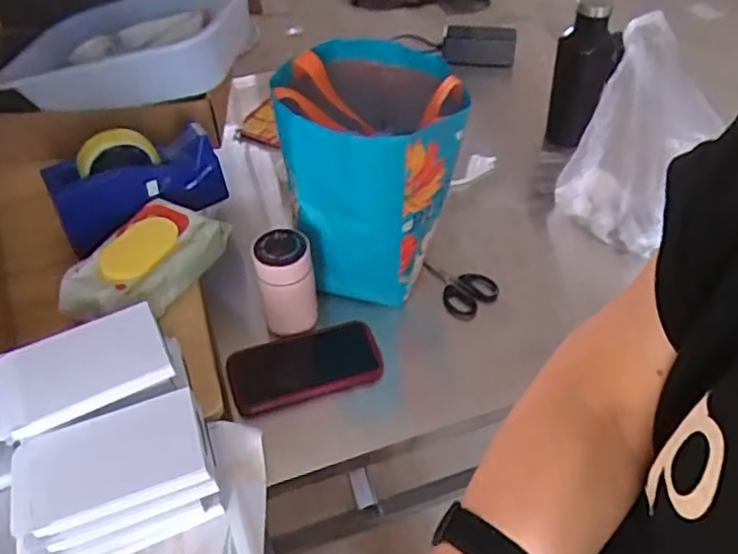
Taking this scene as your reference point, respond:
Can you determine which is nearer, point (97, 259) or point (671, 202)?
point (671, 202)

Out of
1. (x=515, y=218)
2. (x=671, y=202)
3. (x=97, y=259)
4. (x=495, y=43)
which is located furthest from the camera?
(x=495, y=43)

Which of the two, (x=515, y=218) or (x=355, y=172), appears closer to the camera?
(x=355, y=172)

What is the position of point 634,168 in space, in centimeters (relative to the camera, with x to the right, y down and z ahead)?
(35.7, -14.6, 88.2)

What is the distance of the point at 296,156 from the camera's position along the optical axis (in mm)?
721

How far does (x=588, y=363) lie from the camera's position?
0.370m

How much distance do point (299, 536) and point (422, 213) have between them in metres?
0.465

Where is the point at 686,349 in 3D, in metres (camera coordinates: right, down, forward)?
(0.144, 0.033, 0.295)

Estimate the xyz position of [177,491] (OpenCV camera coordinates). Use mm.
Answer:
(-160, 180, 552)

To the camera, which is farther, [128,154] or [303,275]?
[128,154]

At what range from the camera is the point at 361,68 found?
2.732ft

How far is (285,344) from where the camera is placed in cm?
76.7

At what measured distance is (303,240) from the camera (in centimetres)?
74.8

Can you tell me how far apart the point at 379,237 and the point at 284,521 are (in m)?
0.405

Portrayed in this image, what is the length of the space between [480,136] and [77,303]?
2.486 feet

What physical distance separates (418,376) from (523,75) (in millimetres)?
751

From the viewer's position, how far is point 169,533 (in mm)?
574

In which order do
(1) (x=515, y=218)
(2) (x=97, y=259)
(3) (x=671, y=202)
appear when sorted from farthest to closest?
1. (1) (x=515, y=218)
2. (2) (x=97, y=259)
3. (3) (x=671, y=202)

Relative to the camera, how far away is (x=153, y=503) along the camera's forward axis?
0.548 m

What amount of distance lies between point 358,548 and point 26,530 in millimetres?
597

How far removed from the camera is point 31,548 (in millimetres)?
527

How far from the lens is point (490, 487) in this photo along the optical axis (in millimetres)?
349

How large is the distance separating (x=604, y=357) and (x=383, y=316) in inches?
19.35
